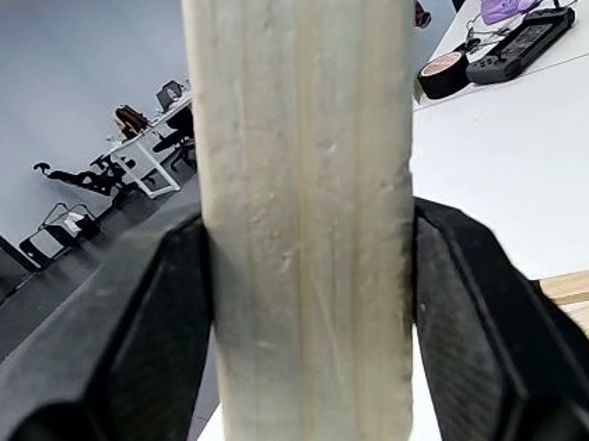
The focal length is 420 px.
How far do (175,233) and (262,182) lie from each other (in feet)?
0.057

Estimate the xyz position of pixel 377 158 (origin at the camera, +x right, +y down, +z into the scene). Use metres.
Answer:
(0.015, -0.011, 0.075)

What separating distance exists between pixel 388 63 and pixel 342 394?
0.065m

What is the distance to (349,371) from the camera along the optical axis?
0.280 ft

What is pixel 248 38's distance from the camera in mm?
74

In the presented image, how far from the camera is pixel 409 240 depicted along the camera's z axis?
78mm

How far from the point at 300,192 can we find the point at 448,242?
28 millimetres

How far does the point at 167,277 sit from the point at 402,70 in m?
0.053

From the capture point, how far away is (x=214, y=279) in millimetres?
84

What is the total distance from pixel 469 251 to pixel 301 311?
3.4 cm

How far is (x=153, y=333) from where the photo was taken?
2.56 inches

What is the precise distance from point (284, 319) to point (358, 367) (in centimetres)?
1.8

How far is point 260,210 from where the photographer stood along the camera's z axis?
80 mm

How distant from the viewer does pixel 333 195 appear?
77 millimetres

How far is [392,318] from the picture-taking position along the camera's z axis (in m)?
0.082

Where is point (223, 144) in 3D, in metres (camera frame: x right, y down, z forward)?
(-0.013, -0.014, 0.078)

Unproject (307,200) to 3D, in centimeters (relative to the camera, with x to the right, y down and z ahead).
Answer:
(0.2, -0.4, 7.8)

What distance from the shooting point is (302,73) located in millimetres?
74
